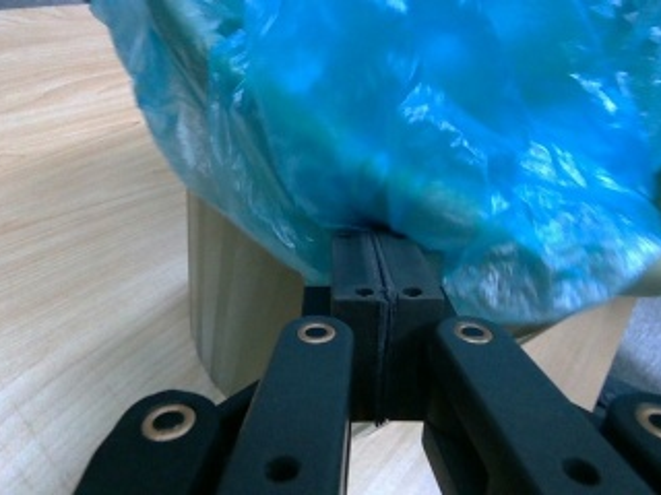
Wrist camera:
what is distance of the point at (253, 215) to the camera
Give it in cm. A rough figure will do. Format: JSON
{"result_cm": 11}

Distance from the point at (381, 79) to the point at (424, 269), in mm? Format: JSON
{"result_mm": 54}

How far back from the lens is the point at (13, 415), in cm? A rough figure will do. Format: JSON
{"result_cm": 22}

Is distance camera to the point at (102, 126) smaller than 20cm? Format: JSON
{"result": false}

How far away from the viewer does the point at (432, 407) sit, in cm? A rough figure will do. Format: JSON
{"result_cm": 8}

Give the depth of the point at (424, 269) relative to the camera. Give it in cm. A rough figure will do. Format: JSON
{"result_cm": 9}

